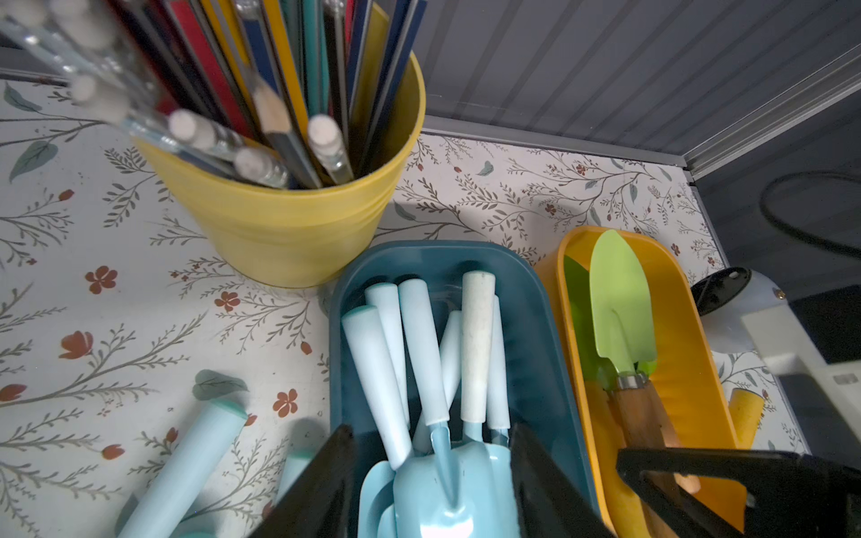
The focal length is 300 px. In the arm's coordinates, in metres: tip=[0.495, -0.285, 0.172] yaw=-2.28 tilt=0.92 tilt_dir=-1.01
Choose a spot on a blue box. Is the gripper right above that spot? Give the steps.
Blue box: at (336, 333)
Going straight down, the gripper lands at: (356, 419)
Gap right in the picture ≈ -0.026 m
Gap up in the picture ≈ 0.045 m
Picture right, in the arm's axes = (cos(yaw), sin(yaw)) = (cos(-2.28), sin(-2.28)) = (-0.651, -0.759)
Picture up, in the arm's axes = (-sin(yaw), cos(yaw)) = (0.759, -0.651)
Move = gap right × picture right + gap up × picture up = -0.026 × (-0.651, -0.759) + 0.045 × (0.759, -0.651) = (0.051, -0.010) m
Target = tip + move = (0.495, -0.285) + (0.051, -0.010) = (0.546, -0.295) m
Distance to move = √(0.051² + (-0.010)²) = 0.052 m
Lined up (within 0.02 m)? 0.052 ≥ 0.02, so no
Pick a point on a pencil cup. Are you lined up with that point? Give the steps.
Pencil cup: at (289, 223)
Going straight down, the gripper lands at: (356, 419)
Gap right in the picture ≈ -0.052 m
Gap up in the picture ≈ 0.067 m
Picture right, in the arm's axes = (cos(yaw), sin(yaw)) = (cos(-2.28), sin(-2.28)) = (-0.651, -0.759)
Picture up, in the arm's axes = (-sin(yaw), cos(yaw)) = (0.759, -0.651)
Move = gap right × picture right + gap up × picture up = -0.052 × (-0.651, -0.759) + 0.067 × (0.759, -0.651) = (0.085, -0.004) m
Target = tip + move = (0.495, -0.285) + (0.085, -0.004) = (0.580, -0.289) m
Distance to move = √(0.085² + (-0.004)²) = 0.085 m
Lined up (within 0.02 m)? 0.085 ≥ 0.02, so no
